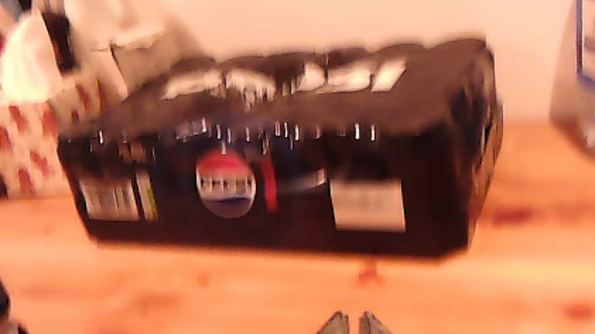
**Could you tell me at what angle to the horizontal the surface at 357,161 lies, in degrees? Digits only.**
84

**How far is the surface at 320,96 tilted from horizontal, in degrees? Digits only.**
3

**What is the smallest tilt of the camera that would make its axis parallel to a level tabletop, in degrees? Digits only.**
24

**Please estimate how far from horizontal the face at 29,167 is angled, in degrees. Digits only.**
89

